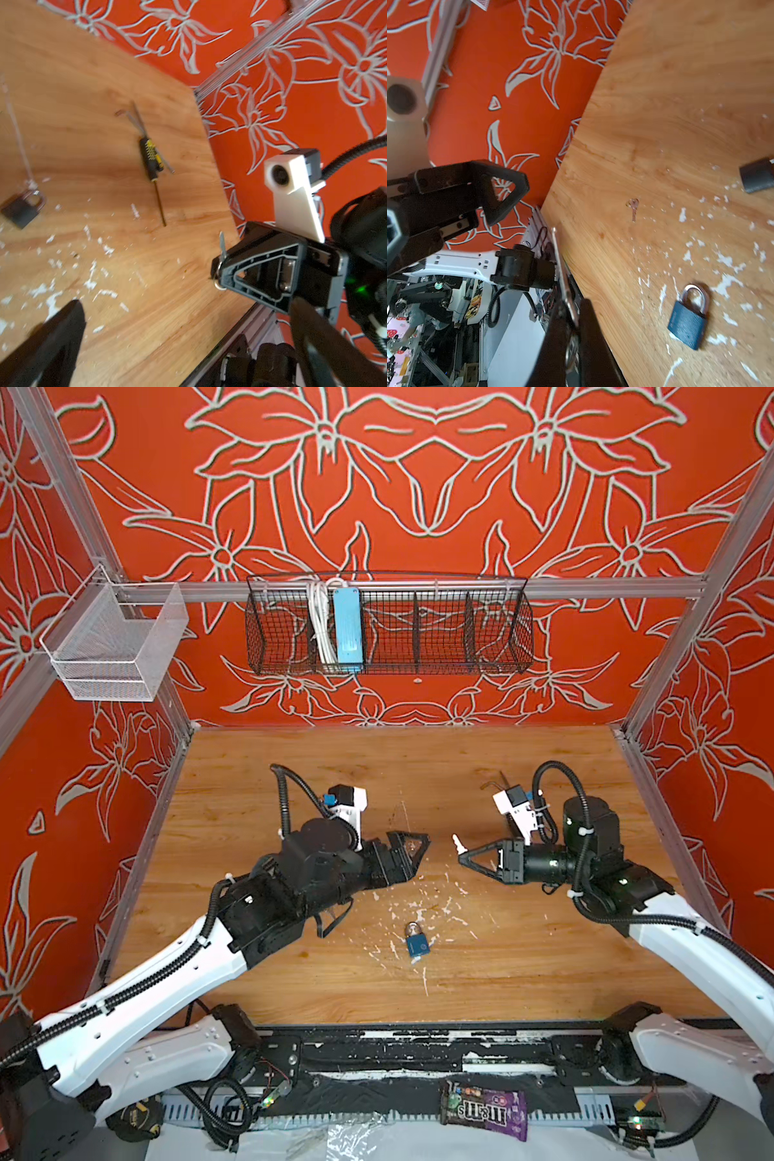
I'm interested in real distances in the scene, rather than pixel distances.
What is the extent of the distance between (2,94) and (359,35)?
2.631 feet

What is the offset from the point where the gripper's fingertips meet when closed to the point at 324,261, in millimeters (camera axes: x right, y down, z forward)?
(121, 9, 105)

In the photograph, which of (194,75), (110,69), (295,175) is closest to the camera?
(295,175)

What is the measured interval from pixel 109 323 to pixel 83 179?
219 millimetres

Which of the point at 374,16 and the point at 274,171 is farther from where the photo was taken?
the point at 374,16

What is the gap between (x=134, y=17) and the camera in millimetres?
523

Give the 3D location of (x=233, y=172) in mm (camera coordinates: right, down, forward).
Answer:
(144, -73, 802)

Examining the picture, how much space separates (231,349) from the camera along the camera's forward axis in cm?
50.1

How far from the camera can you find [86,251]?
0.333 m

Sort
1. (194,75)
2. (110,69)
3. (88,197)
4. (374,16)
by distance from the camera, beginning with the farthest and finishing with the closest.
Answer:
(194,75) → (374,16) → (110,69) → (88,197)

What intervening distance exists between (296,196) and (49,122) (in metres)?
0.385

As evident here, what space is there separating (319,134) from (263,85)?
0.238 meters

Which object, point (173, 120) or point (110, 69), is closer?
point (110, 69)

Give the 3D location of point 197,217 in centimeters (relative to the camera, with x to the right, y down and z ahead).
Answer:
(0.9, 5.8, 57.3)

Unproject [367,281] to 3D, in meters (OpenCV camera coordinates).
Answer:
(0.194, 0.092, 0.254)

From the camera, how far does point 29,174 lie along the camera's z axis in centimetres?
30.5

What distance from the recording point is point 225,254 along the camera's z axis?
0.636 ft

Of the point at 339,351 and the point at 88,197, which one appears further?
the point at 88,197

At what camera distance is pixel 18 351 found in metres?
0.065

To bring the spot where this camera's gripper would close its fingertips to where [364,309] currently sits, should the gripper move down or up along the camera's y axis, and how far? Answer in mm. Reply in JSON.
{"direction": "down", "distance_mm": 70}

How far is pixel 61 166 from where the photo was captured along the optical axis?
1.130 feet

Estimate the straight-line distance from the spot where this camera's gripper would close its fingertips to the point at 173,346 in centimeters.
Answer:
36.7

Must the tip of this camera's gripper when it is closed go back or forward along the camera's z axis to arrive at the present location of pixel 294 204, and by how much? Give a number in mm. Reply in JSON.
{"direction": "forward", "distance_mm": 124}

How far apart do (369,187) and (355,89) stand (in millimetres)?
242

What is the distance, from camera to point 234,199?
0.803m

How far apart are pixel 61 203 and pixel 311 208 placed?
1.097 feet

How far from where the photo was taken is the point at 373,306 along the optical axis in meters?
0.243
